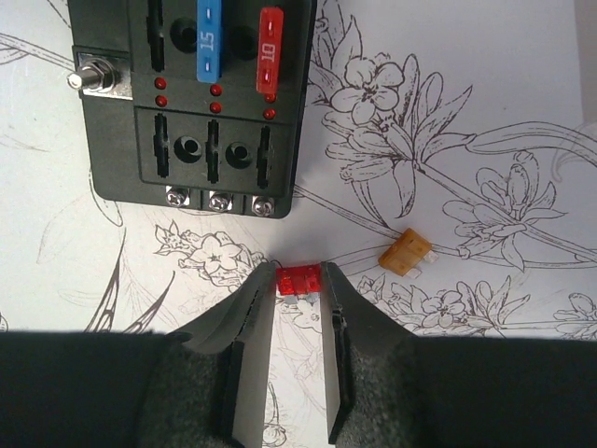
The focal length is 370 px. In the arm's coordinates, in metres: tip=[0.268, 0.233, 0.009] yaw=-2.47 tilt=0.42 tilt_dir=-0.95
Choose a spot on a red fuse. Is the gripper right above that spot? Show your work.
Red fuse: pixel (297, 280)
Going straight down, the gripper lands at: (287, 269)
Gap right in the image ≈ 0.004 m
Gap up in the image ≈ -0.005 m
Image right, in the arm's axes = (cos(yaw), sin(yaw)) = (cos(-2.47), sin(-2.47)) = (-0.783, -0.622)
Image up, in the arm's axes = (-sin(yaw), cos(yaw)) = (0.622, -0.783)
Move = gap right × image right + gap up × image up = 0.004 × (-0.783, -0.622) + (-0.005) × (0.622, -0.783) = (-0.006, 0.001) m
Goal = tip + move = (0.268, 0.233) + (-0.006, 0.001) = (0.262, 0.234) m
Length of the move = √((-0.006)² + 0.001²) = 0.006 m
Lined up (within 0.02 m)? 0.006 < 0.02, so yes
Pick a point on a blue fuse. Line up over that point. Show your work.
Blue fuse: pixel (212, 65)
Going straight down, the gripper lands at: (287, 269)
Gap right in the image ≈ -0.016 m
Gap up in the image ≈ 0.078 m
Image right, in the arm's axes = (cos(yaw), sin(yaw)) = (cos(-2.47), sin(-2.47)) = (-0.783, -0.622)
Image up, in the arm's axes = (-sin(yaw), cos(yaw)) = (0.622, -0.783)
Move = gap right × image right + gap up × image up = -0.016 × (-0.783, -0.622) + 0.078 × (0.622, -0.783) = (0.061, -0.051) m
Goal = tip + move = (0.268, 0.233) + (0.061, -0.051) = (0.329, 0.182) m
Length of the move = √(0.061² + (-0.051)²) = 0.080 m
Lined up already (within 0.02 m)? 0.080 ≥ 0.02, so no
